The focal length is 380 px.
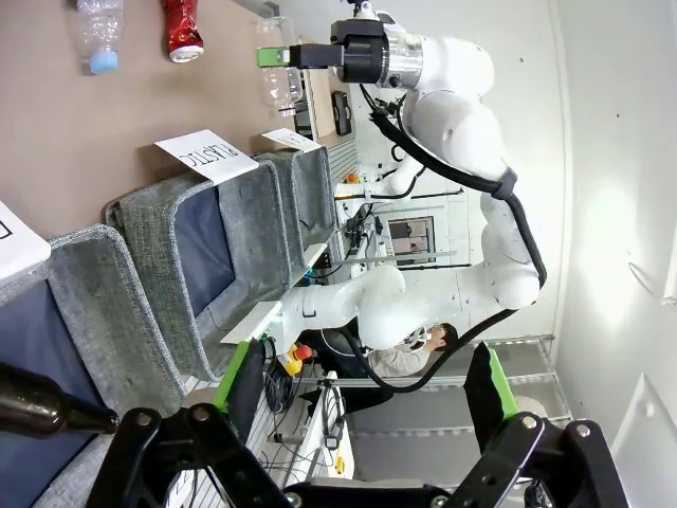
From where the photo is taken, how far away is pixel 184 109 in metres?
0.509

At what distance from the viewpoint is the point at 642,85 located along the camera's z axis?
2076 mm

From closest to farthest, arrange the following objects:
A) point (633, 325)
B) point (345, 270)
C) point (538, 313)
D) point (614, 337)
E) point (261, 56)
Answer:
point (261, 56) < point (345, 270) < point (633, 325) < point (614, 337) < point (538, 313)

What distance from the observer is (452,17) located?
3058mm

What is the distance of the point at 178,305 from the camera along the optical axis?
368mm

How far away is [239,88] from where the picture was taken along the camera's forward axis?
67.8 cm

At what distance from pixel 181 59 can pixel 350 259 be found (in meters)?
1.822

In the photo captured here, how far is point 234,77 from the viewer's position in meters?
0.659

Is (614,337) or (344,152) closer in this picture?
(344,152)

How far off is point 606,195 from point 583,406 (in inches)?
91.70

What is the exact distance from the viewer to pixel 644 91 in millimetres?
2072

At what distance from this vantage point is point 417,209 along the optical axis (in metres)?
3.878

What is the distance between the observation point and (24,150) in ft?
0.839

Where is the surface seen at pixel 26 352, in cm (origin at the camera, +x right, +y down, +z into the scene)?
(-27.5, 8.3, 25.2)

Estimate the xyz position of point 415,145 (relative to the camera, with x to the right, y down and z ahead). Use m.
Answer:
(0.108, -0.160, 0.515)

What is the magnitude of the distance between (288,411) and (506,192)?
3.234 ft

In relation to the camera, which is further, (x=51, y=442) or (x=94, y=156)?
(x=94, y=156)

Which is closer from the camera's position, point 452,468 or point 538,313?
point 452,468

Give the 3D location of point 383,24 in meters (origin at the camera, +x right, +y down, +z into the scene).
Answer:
(0.061, -0.316, 0.449)

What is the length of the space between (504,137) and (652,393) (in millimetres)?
2787

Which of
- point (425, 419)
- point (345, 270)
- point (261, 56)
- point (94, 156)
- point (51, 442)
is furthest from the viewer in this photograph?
point (425, 419)

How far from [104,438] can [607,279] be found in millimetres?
3922

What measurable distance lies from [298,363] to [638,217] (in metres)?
3.023
